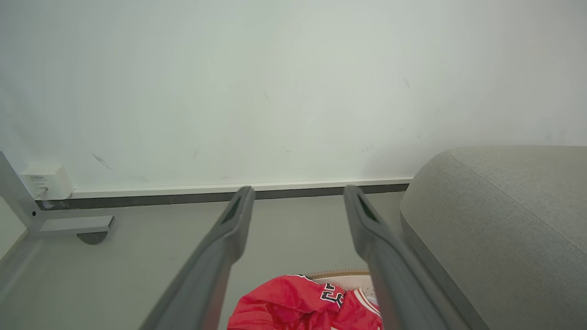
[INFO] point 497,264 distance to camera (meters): 0.410
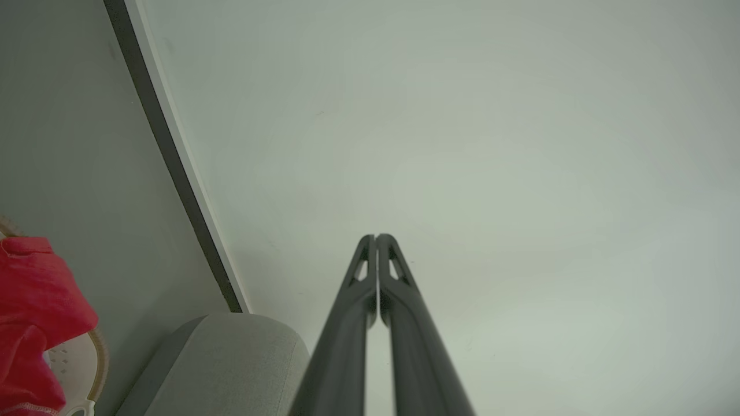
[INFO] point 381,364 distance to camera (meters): 1.060
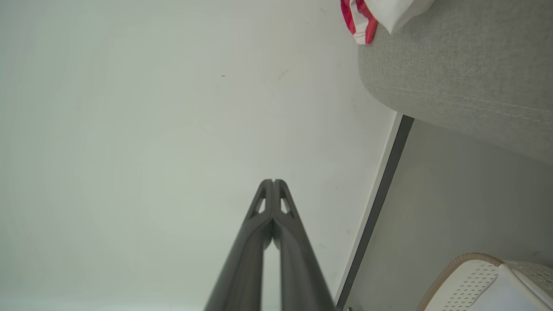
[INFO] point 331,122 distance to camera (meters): 0.645
